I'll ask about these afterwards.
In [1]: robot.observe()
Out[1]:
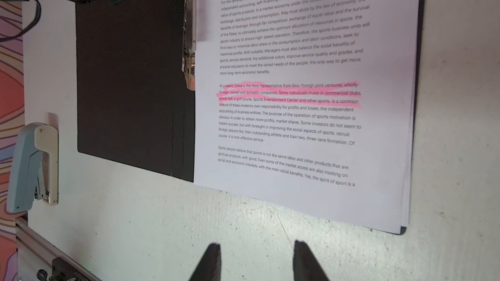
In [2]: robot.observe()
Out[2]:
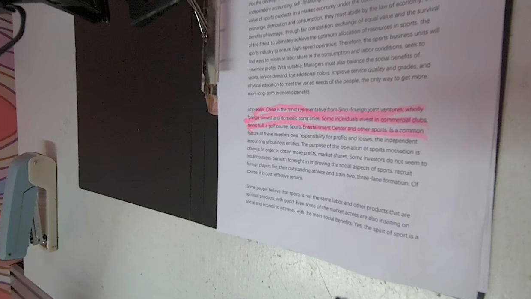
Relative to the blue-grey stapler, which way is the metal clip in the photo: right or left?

right

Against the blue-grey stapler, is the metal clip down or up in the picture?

up

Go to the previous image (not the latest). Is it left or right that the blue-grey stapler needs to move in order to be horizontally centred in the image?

right

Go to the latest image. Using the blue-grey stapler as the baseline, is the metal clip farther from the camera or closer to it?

closer

